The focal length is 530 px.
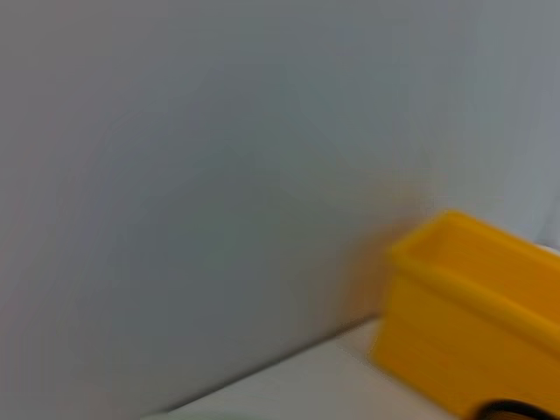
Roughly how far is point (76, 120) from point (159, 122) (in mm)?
42

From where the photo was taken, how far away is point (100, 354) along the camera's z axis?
319mm

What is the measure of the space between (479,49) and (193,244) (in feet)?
0.95

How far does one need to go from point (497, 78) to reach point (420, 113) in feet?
0.36

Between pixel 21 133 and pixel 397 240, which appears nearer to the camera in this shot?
pixel 21 133

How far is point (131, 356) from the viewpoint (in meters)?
0.34

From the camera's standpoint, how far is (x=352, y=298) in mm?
502

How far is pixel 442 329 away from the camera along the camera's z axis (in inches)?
16.77

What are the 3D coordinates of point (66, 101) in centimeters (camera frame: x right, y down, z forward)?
(-8.9, -4.7, 22.9)

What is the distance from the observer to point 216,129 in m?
0.29

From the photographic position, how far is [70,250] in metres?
0.27

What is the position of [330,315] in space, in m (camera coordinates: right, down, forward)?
(0.051, 0.095, 0.490)

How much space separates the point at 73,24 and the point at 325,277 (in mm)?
298

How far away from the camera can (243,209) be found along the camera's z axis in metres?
0.34

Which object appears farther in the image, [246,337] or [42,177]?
[246,337]

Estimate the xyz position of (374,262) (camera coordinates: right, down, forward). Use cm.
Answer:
(9.4, 4.6, 49.7)

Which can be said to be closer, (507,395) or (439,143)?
(507,395)

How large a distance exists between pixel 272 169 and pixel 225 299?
101mm

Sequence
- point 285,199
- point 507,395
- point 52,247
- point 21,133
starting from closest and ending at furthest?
point 21,133 → point 52,247 → point 285,199 → point 507,395

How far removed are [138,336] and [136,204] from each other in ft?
0.32

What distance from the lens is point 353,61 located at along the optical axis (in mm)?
341

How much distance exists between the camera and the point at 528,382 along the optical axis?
15.49 inches

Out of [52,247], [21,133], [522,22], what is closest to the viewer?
[21,133]
